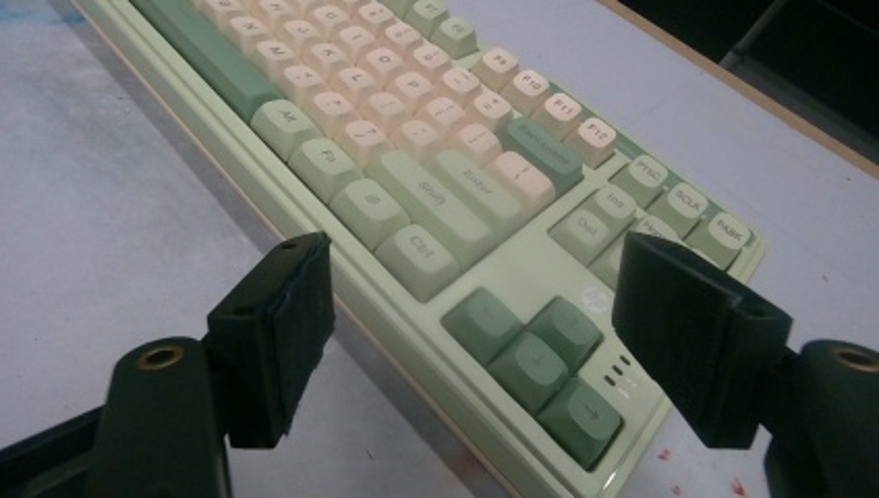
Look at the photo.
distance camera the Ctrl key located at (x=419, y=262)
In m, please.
roughly 0.138 meters
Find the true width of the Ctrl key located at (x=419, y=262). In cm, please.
roughly 2.1 centimeters
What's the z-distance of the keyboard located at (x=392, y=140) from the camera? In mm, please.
roughly 173 millimeters
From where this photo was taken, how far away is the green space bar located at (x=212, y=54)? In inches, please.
roughly 6.8 inches
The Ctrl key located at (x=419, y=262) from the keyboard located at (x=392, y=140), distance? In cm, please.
roughly 5.9 centimeters
